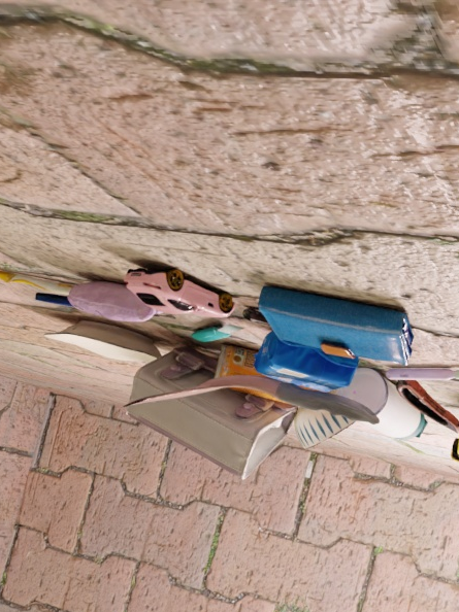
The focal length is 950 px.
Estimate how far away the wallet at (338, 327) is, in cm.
86.2
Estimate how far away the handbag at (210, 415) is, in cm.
131.7
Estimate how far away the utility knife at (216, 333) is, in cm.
113.5
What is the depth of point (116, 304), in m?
1.09
